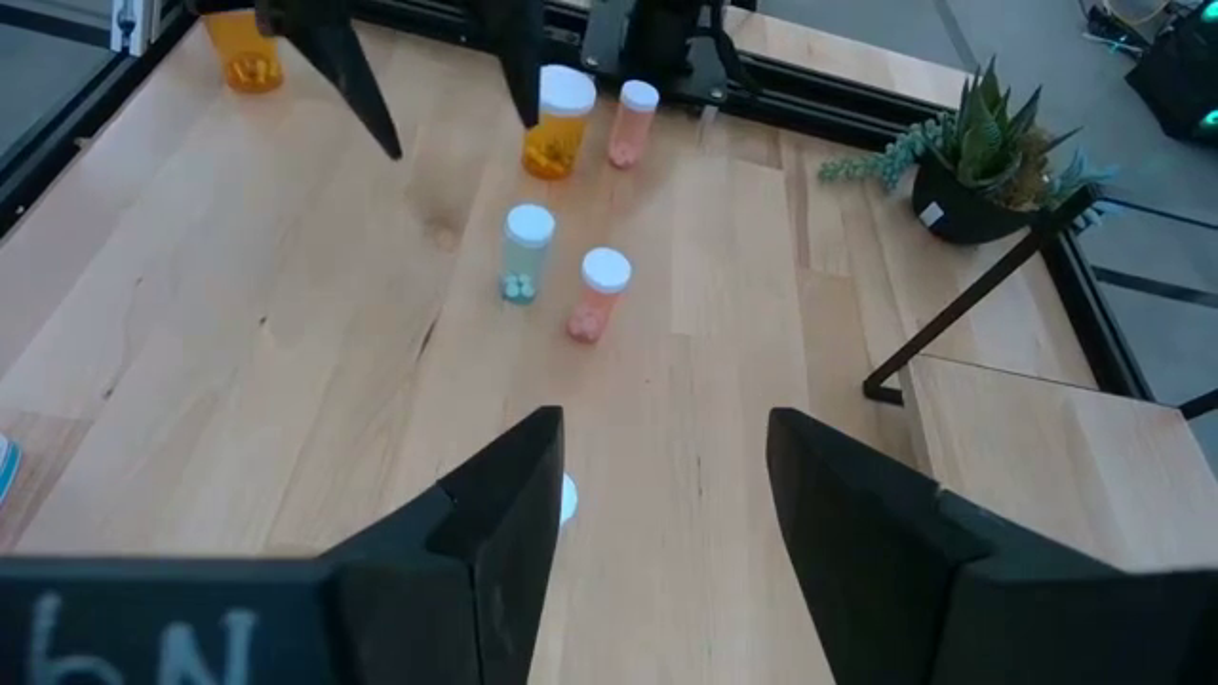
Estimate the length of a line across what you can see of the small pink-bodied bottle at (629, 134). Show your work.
Actual size ≈ 6.4 cm
Edge pixels: (622, 169), (642, 82)
Apparent size = √((642 - 622)² + (169 - 82)²) = 89 px
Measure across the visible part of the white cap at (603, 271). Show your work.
Actual size ≈ 2.6 cm
Edge pixels: (583, 271), (630, 271)
Apparent size = 630 - 583 = 47 px
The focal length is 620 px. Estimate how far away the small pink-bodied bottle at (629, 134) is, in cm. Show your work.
Depth = focal length · actual size / apparent size = 620 · 6.4 / 89 = 44.6 cm
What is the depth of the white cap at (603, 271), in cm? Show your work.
Depth = focal length · actual size / apparent size = 620 · 2.6 / 47 = 34.3 cm
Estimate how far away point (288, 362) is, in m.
0.329
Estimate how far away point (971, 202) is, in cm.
46.8
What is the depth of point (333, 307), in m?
0.353
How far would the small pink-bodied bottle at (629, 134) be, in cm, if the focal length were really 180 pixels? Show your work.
Depth = focal length · actual size / apparent size = 180 · 6.4 / 89 = 12.9 cm
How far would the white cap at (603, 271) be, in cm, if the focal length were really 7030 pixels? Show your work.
Depth = focal length · actual size / apparent size = 7030 · 2.6 / 47 = 388.9 cm
